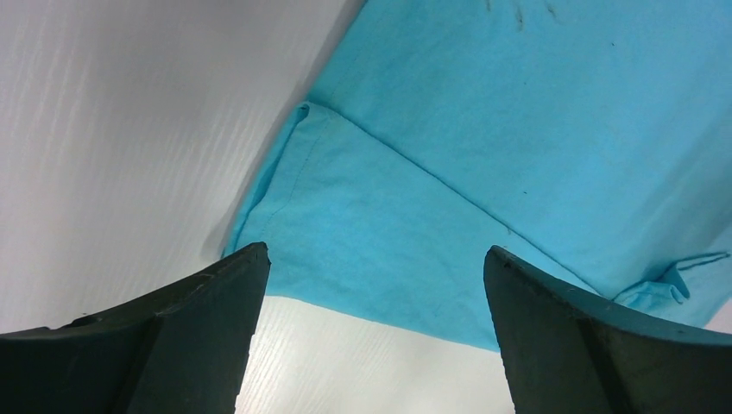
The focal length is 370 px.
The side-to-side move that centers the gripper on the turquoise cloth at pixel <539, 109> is 0.11 m to the right.
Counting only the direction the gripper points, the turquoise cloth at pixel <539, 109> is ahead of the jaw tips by 0.13 m.
